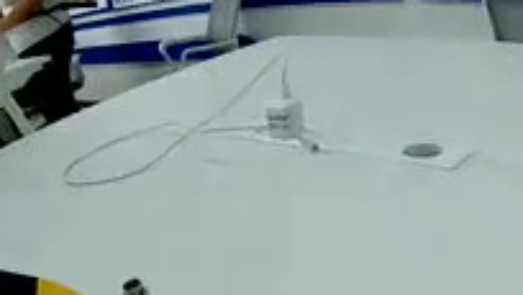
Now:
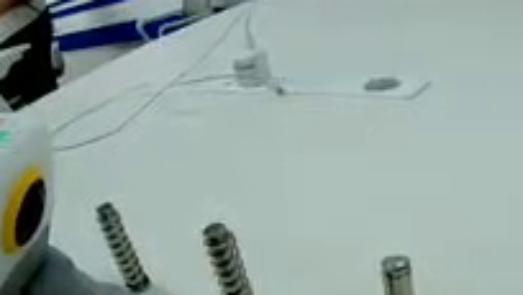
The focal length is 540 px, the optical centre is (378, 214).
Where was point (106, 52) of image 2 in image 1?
[127, 72]
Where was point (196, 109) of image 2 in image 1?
[224, 156]
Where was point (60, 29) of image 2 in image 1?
[81, 42]
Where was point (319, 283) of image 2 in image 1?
out of view
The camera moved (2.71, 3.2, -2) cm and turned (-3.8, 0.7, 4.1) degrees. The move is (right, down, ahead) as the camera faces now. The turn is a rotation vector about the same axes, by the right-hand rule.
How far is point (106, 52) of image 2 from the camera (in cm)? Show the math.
Match in image 1: (127, 72)
Lens distortion: too large to triangulate
Depth ≈ 354.4 cm
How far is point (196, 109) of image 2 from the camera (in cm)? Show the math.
Match in image 1: (224, 156)
Lens distortion: too large to triangulate
Depth ≈ 59.1 cm
